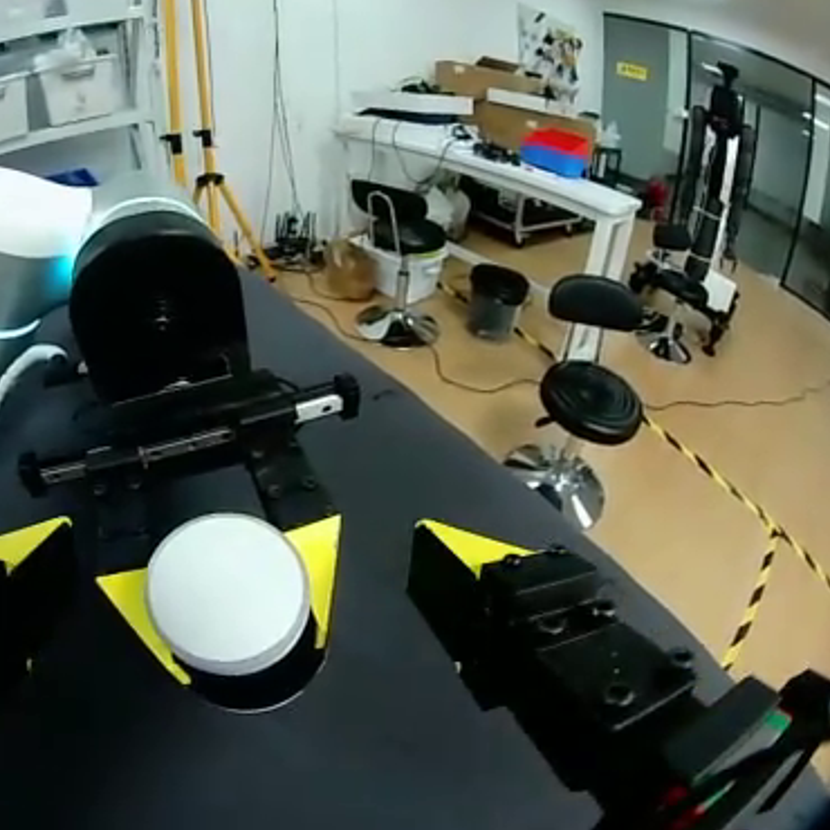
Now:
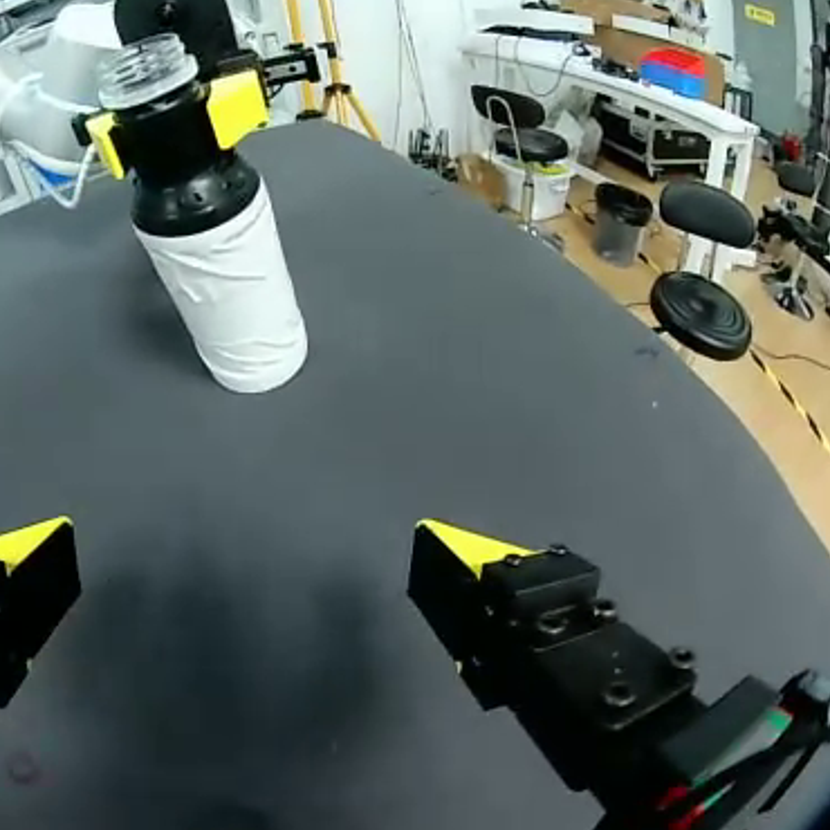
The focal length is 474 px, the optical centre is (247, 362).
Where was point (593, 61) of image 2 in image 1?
[474, 146]
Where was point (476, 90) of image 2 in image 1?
[357, 184]
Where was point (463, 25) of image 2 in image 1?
[338, 107]
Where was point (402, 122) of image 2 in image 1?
[271, 207]
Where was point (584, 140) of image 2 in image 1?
[453, 215]
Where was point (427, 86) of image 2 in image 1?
[297, 170]
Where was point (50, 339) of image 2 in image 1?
out of view
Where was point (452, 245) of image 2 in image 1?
[414, 484]
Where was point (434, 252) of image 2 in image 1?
[398, 496]
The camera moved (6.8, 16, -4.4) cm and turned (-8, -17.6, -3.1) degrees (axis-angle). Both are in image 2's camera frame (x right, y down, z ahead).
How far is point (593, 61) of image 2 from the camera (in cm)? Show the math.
Same point in image 1: (474, 146)
Lens distortion: too large to triangulate
Depth by eye: about 123.3 cm
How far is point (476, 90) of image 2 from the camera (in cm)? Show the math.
Same point in image 1: (357, 184)
Lens distortion: too large to triangulate
Depth by eye: about 131.2 cm
